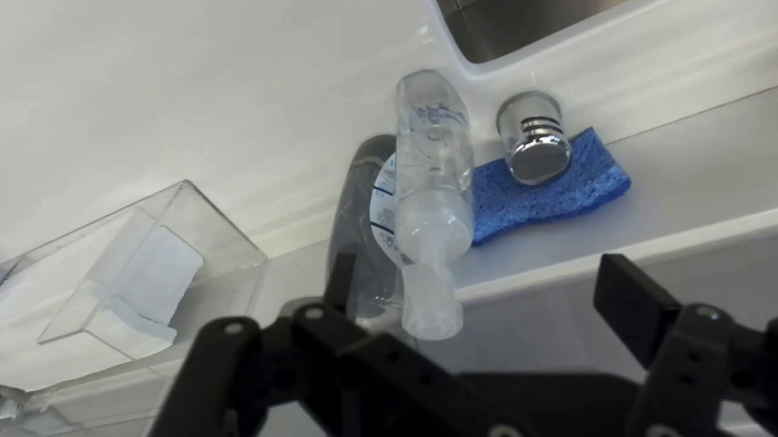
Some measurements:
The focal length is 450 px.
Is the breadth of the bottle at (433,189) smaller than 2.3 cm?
no
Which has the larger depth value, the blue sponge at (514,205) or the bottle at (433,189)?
My answer is the blue sponge.
